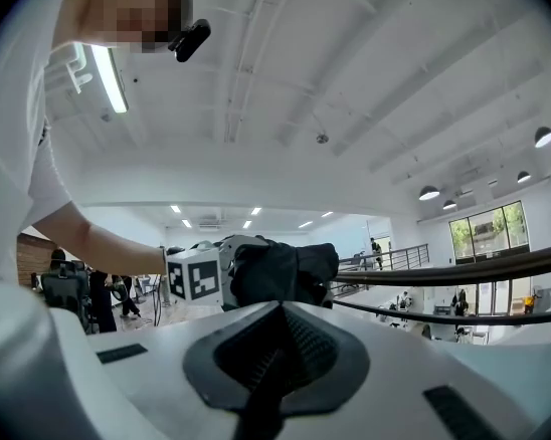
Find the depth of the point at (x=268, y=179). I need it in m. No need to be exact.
2.90 meters

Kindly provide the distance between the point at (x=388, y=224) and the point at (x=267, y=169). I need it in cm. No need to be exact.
422 centimeters

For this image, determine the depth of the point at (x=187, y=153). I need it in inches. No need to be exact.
96 inches

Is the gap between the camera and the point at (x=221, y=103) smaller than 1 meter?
No

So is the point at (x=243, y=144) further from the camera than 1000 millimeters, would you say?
Yes

